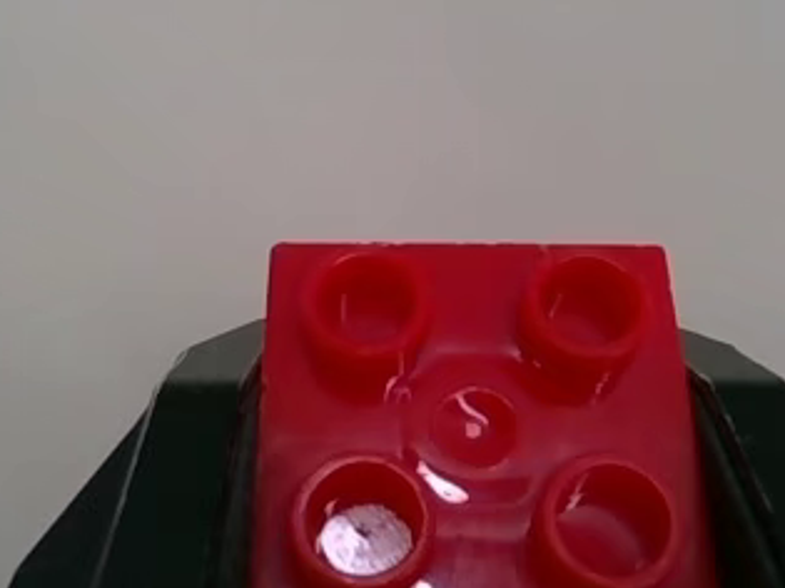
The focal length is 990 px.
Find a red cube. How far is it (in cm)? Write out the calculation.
Position in the image: (482, 549)
Opposite edges: (255, 483), (699, 483)
Size in the image = 699 - 255 = 444 px
Physical size ≈ 3.2 cm
Distance = focal length · physical size / size in the image = 990 · 3.2 / 444 = 7.1 cm
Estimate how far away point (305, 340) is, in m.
0.07
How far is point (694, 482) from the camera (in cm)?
7.0
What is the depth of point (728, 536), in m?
0.07
